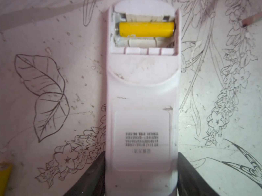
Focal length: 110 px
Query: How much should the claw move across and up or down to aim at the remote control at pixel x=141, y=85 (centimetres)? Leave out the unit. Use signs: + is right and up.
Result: [0.1, 5.8]
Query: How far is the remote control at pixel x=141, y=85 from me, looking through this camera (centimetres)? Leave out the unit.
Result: 8.1
